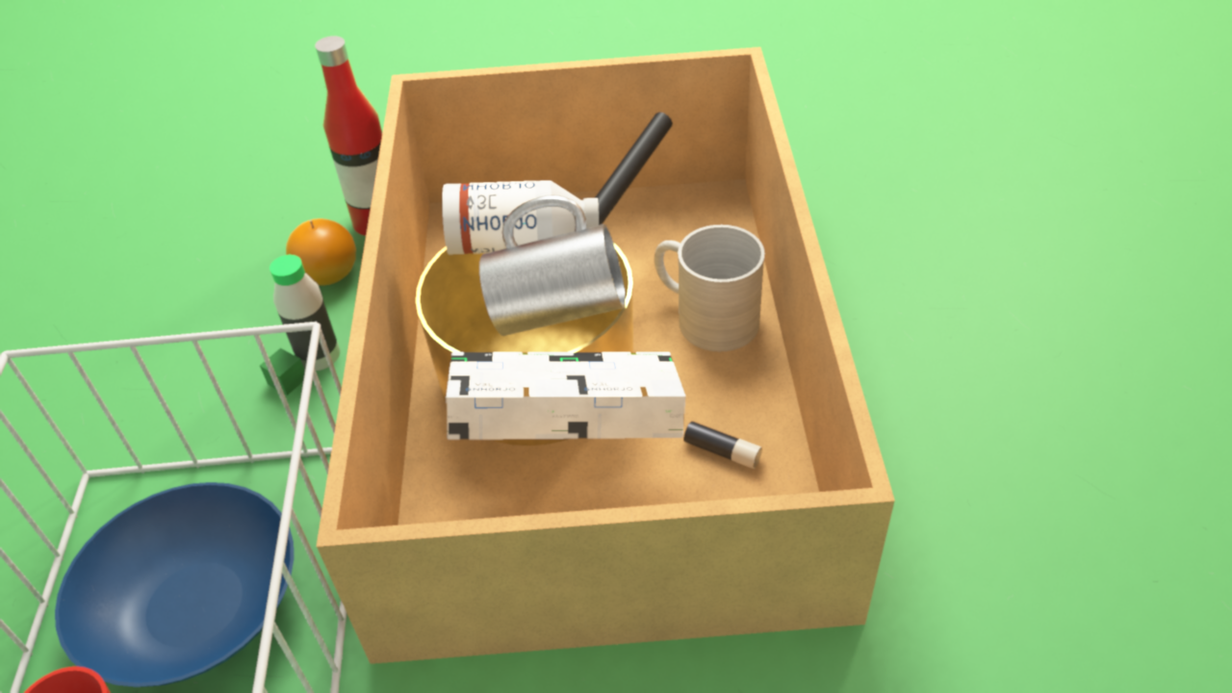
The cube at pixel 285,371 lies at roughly 1041mm from the camera.
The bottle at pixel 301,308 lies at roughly 1018mm from the camera.
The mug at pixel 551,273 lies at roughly 907mm from the camera.
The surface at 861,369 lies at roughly 1043mm from the camera.
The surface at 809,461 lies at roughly 964mm from the camera.
